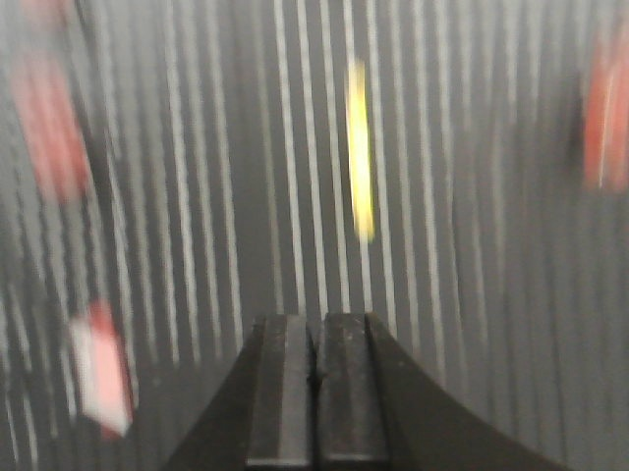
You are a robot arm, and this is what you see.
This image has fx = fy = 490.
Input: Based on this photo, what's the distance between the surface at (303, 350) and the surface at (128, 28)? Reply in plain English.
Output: About 344 millimeters.
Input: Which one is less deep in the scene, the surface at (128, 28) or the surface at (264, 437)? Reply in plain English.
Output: The surface at (264, 437) is in front.
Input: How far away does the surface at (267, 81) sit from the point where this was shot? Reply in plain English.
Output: I'd say 357 millimeters.
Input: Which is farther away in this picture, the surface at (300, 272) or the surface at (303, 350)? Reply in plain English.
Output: The surface at (300, 272) is more distant.
